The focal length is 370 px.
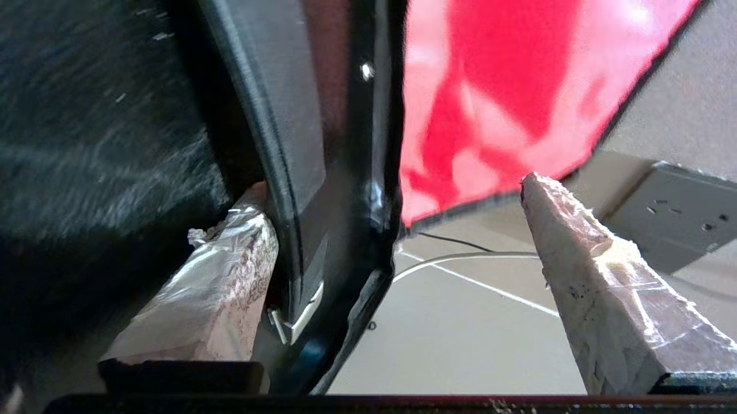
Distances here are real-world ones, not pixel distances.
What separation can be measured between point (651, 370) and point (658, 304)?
0.016 m

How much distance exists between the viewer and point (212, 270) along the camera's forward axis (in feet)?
0.279

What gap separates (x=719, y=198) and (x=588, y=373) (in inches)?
13.13

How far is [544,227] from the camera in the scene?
0.110m

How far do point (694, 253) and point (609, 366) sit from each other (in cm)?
40.3

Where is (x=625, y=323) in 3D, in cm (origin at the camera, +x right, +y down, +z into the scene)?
(5.1, 2.3, 7.3)

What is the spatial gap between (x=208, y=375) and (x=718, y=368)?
88mm

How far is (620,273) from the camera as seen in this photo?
0.273ft

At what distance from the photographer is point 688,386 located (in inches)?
2.50

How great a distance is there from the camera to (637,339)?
0.070m

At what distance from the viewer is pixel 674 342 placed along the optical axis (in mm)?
68

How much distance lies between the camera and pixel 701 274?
0.387 meters

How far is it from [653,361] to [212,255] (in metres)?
0.093

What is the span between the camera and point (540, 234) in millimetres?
112

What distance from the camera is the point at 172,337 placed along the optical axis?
0.230ft

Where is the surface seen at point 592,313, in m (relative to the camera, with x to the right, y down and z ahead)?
(0.051, 0.024, 0.085)

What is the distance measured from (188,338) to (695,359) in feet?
0.304

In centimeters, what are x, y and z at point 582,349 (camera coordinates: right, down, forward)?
(5.1, 3.4, 8.9)
